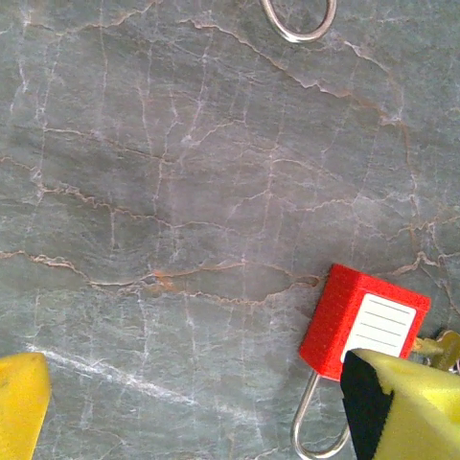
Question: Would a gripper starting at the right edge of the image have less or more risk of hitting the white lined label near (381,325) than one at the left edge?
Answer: more

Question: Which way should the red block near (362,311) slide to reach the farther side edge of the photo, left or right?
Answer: left

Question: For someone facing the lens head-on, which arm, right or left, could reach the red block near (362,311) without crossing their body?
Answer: left

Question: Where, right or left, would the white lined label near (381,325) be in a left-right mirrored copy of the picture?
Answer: left

